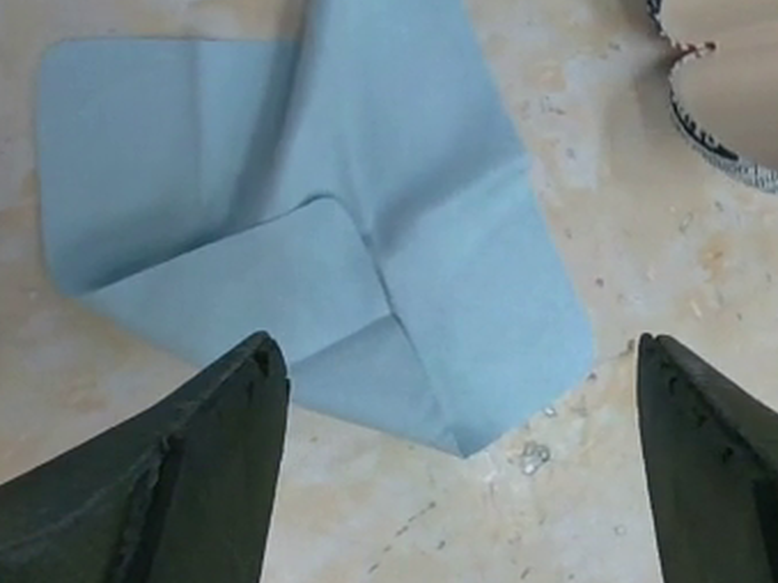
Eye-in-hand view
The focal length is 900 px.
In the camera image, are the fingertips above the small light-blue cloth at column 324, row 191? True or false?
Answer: false
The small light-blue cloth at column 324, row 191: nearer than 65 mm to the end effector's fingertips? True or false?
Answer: false
